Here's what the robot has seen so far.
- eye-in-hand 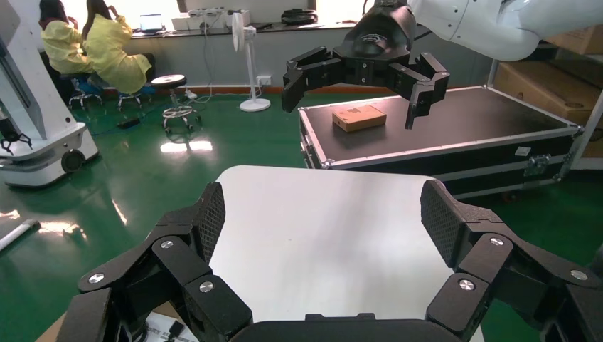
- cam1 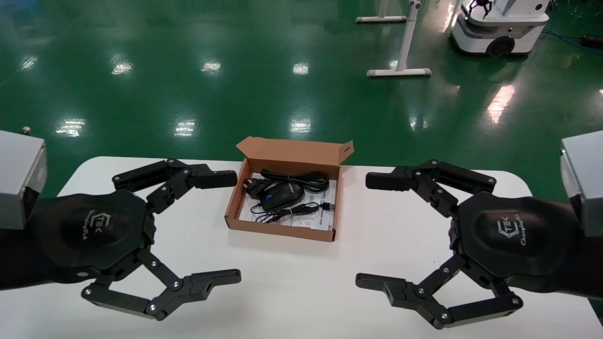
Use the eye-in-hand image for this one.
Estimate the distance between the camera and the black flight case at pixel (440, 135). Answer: 1.53 m
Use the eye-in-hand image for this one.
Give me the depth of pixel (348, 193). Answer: 0.72 m
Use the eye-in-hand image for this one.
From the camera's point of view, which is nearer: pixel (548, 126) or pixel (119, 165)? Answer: Pixel (548, 126)
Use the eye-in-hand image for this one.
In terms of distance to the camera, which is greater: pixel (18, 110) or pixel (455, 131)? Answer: Pixel (18, 110)
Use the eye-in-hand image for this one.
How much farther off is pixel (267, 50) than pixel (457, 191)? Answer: 1.72 m
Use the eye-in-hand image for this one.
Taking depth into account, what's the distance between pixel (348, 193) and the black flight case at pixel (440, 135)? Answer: 1.02 m
